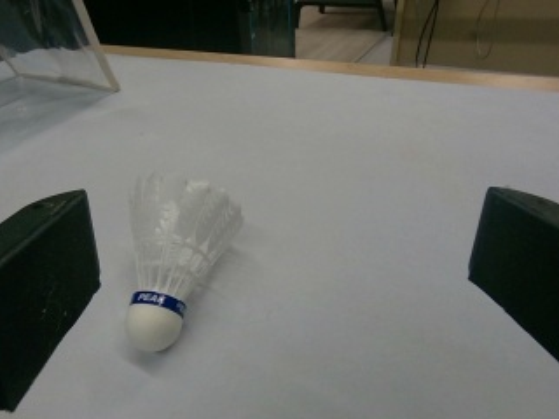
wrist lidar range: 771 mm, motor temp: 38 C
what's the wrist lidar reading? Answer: The wrist lidar reads 771 mm.
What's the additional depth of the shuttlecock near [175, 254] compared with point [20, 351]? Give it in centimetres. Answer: 11.9 cm
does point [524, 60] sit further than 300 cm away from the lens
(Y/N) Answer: N
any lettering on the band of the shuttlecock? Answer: Yes, it has "PEAK" printed on it in white capitals.
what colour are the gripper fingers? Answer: Black, or very dark green
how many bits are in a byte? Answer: Eight bits
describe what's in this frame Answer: A shuttlecock lies on a pale tabletop between two dark gripper fingers, with a clear panel at the upper left.
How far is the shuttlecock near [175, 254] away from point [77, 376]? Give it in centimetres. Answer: 7.1 cm
